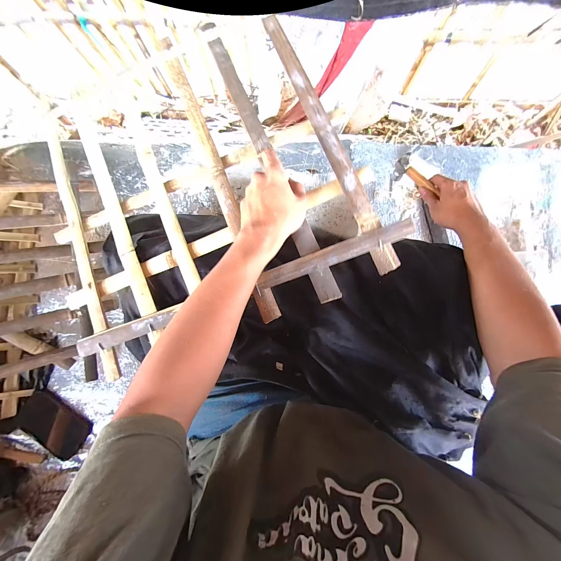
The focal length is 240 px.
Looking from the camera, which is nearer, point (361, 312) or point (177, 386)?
point (177, 386)

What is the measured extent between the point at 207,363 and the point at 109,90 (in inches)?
68.23

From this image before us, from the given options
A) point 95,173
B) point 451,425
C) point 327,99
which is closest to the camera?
point 451,425

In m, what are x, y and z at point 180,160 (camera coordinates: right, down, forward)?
(-0.260, -0.312, 0.631)

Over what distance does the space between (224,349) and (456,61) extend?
152.2cm

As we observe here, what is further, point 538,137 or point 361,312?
point 538,137

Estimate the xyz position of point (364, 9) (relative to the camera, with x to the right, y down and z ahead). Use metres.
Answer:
(0.241, -0.779, 0.698)

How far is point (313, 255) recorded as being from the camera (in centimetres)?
33.8

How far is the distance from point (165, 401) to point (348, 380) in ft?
0.914

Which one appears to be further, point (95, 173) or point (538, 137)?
point (538, 137)

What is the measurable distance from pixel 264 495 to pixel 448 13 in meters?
1.459

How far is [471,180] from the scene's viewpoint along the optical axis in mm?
623

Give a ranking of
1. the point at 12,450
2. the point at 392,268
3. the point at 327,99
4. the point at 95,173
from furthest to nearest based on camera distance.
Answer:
1. the point at 327,99
2. the point at 12,450
3. the point at 95,173
4. the point at 392,268

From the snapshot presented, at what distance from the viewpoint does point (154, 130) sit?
1.276 metres

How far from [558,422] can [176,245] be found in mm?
483

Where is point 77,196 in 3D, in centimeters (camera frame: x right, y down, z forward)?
(-49.6, -20.5, 59.4)

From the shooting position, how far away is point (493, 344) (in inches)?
13.03

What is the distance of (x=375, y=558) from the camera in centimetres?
19.5

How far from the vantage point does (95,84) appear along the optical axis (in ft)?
4.452

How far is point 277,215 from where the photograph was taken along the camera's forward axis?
1.040ft

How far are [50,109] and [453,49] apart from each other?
6.582ft

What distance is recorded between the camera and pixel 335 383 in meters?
0.398

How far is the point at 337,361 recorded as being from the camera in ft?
1.357
